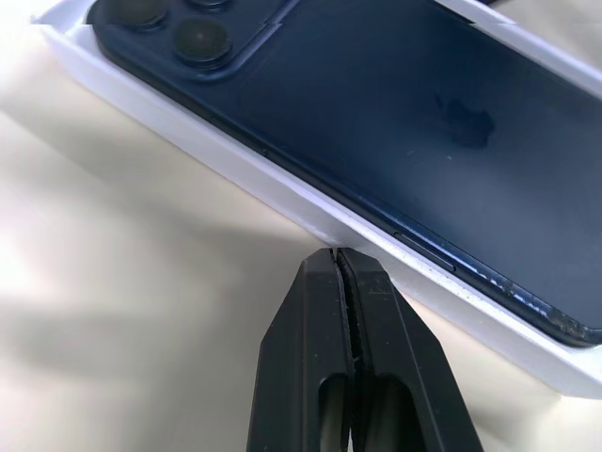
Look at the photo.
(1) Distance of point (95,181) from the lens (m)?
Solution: 0.107
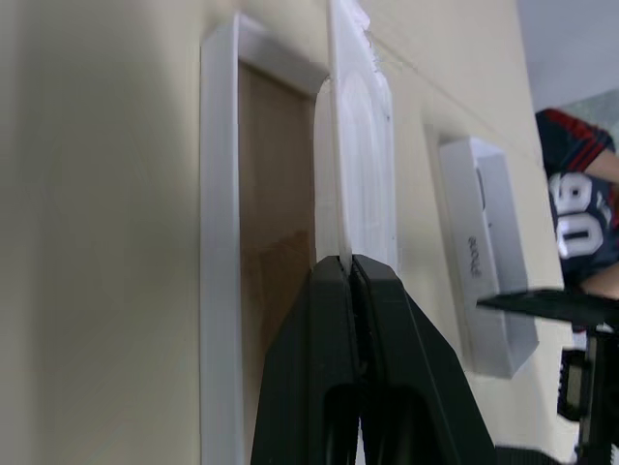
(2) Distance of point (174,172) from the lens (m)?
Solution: 0.135
